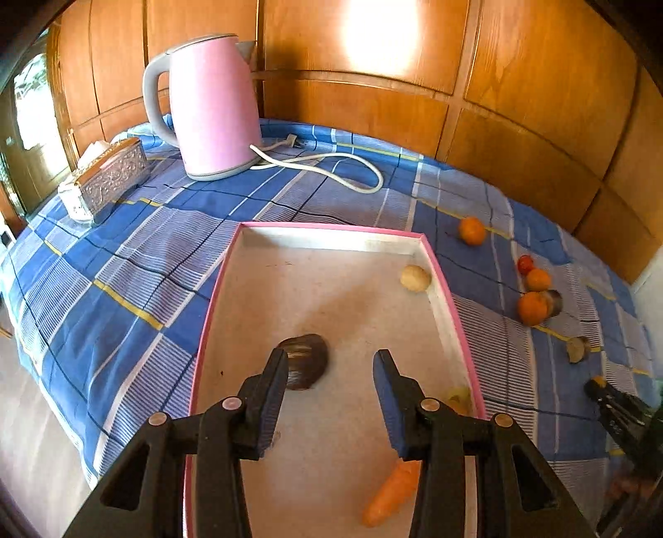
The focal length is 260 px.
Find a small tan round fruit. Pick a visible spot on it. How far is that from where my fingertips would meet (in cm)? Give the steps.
Where the fingertips would meet: at (328, 354), depth ≈ 13.1 cm
Small tan round fruit: at (415, 278), depth ≈ 21.9 cm
Forward = object depth − fingertip depth = 21.9 − 13.1 = 8.8 cm
Right of the fingertips ≈ 7.8 cm
Down from the fingertips ≈ -4.3 cm
Straight-line distance = √(forward² + right² + down²) = √(8.8² + 7.8² + (-4.3)²) = 12.5 cm
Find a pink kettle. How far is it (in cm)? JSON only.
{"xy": [211, 108], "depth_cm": 26.6}
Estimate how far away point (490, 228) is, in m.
0.32
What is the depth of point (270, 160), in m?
0.29
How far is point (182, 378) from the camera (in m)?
0.16
